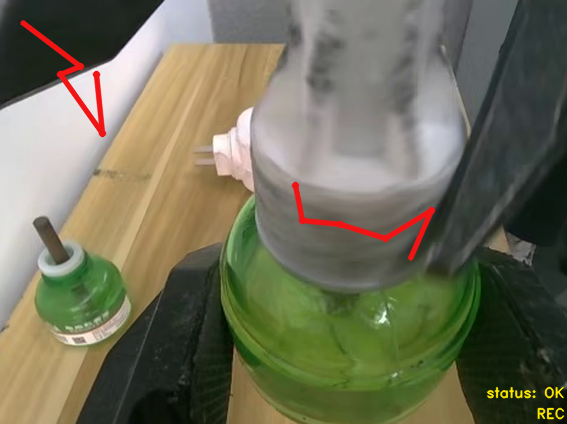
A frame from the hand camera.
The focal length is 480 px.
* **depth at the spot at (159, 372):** 61 mm
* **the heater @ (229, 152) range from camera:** 329 mm
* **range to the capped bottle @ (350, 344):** 64 mm
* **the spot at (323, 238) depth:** 54 mm
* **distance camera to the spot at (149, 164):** 359 mm
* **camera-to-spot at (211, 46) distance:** 506 mm
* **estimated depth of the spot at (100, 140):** 383 mm
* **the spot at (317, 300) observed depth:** 65 mm
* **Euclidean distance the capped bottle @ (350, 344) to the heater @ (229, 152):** 275 mm
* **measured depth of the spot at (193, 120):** 402 mm
